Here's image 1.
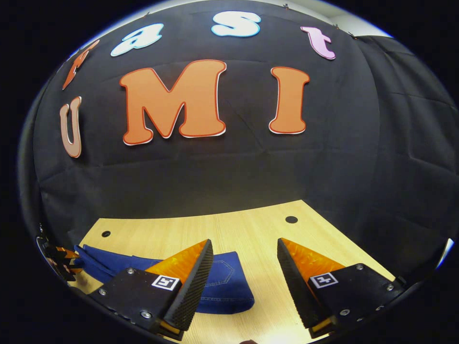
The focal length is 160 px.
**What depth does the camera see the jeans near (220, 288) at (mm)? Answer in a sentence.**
Looking through the camera, the jeans near (220, 288) are about 283 mm away.

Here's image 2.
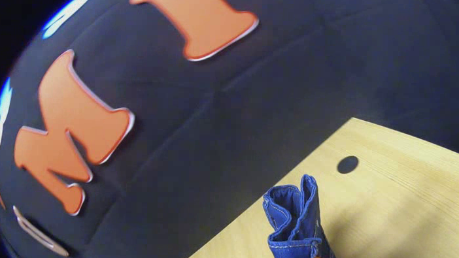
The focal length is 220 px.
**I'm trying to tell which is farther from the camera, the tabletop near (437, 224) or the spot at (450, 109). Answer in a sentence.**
Of the tabletop near (437, 224) and the spot at (450, 109), the more remote from the camera is the spot at (450, 109).

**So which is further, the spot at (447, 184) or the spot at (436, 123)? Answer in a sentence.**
Comparing how far the spot at (447, 184) and the spot at (436, 123) are from the camera, the farther is the spot at (436, 123).

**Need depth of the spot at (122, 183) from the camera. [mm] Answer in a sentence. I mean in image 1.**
The range from the camera to the spot at (122, 183) is 520 mm.

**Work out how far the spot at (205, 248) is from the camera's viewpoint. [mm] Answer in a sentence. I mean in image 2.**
The estimated depth of the spot at (205, 248) from the camera is 537 mm.

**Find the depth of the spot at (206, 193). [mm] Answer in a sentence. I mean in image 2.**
Measured from the camera, the spot at (206, 193) is 494 mm away.

